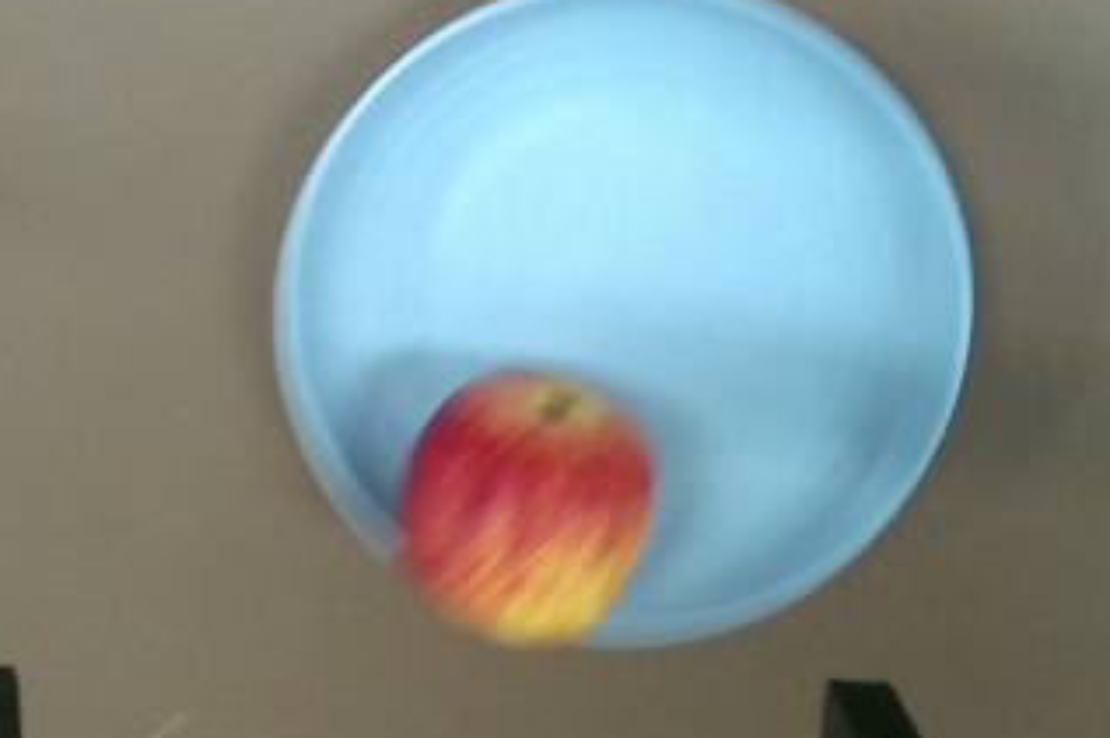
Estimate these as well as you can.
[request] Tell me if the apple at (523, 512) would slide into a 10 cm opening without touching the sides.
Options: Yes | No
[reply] Yes
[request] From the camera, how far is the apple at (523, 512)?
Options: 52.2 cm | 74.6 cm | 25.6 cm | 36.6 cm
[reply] 36.6 cm
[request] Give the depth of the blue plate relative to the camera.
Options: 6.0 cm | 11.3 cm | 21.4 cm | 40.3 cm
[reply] 40.3 cm
